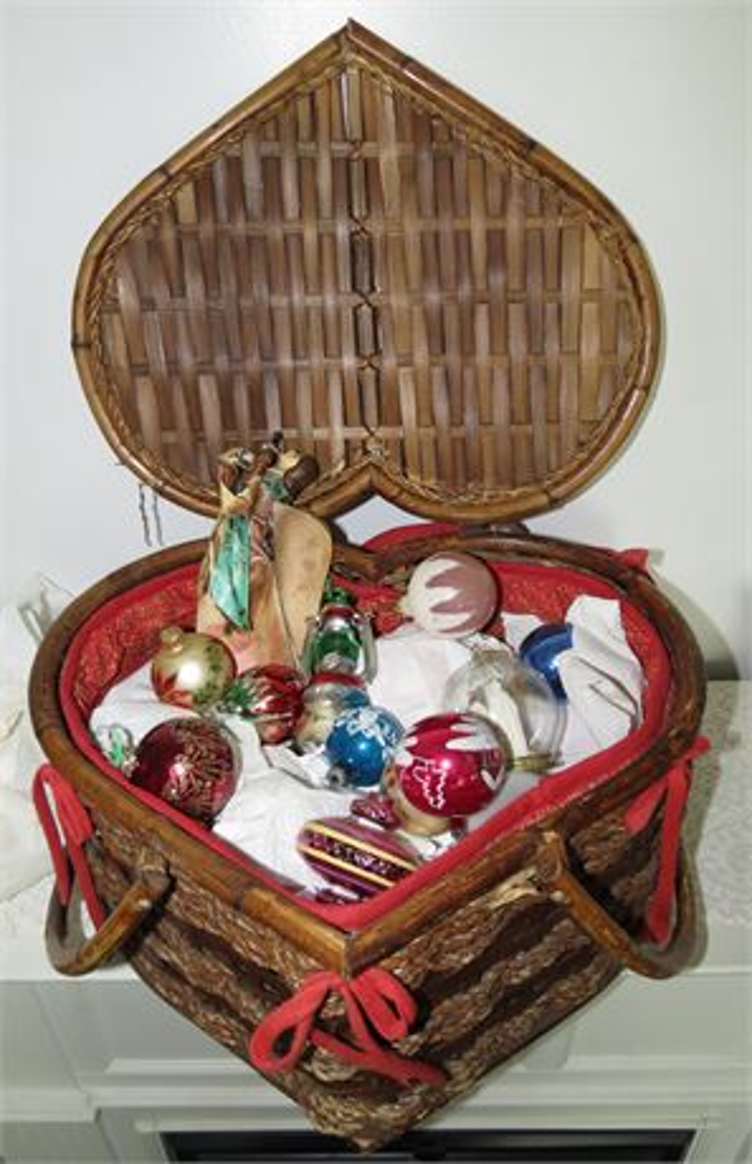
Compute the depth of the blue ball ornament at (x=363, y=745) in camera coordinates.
Somewhere near 34.5 inches.
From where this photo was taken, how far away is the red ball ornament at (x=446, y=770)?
The red ball ornament at (x=446, y=770) sits about 32.3 inches away.
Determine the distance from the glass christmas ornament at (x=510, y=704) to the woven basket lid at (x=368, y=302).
I get 10.7 inches.
